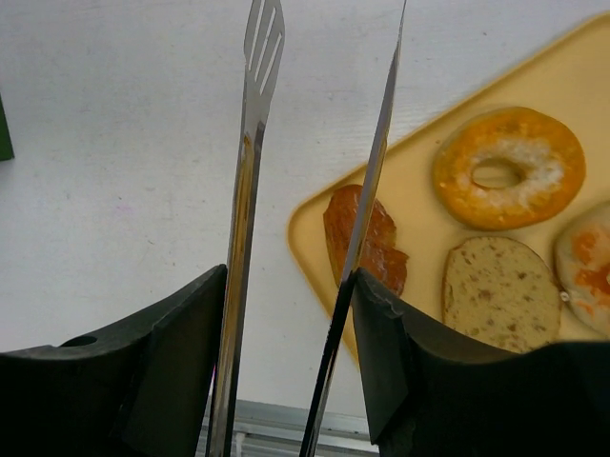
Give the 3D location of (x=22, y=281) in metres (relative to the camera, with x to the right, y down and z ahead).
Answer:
(-0.330, 0.055, 0.430)

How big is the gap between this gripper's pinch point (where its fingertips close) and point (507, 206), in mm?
185

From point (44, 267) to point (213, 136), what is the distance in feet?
0.844

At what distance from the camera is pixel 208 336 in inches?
4.67

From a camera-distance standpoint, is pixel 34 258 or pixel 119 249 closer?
pixel 119 249

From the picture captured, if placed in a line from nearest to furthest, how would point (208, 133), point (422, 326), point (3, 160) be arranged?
point (422, 326)
point (208, 133)
point (3, 160)

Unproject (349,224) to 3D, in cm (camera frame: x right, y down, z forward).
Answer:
(3.5, -0.8, 29.6)

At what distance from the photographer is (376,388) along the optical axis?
3.87 inches

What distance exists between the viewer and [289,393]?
0.355 m

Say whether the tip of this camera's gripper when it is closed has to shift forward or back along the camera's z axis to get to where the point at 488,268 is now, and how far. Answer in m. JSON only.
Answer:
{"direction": "forward", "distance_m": 0.125}

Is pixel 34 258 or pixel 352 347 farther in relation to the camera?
pixel 34 258

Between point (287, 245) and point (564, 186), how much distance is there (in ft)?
0.686

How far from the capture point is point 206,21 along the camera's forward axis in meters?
0.339

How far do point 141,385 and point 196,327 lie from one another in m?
0.035

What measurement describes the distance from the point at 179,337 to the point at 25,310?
18.02 inches

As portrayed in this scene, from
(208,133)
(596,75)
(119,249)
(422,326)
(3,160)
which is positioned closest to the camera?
(422,326)

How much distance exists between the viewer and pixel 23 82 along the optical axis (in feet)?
1.313

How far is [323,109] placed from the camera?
12.58 inches

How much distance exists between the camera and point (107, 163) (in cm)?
38.3

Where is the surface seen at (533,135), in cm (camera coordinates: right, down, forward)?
(15.1, -6.5, 24.5)

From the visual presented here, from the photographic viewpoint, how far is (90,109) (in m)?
0.382

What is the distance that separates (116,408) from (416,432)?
53 mm

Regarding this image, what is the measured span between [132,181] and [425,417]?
38.0 cm

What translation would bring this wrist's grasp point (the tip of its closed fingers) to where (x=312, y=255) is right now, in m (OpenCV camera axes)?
(0.012, 0.002, 0.181)

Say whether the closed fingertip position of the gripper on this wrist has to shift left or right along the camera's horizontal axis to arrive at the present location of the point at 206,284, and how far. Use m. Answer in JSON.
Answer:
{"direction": "left", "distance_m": 0.026}

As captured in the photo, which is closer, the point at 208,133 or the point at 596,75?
the point at 596,75

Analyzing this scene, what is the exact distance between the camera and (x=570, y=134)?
0.799ft
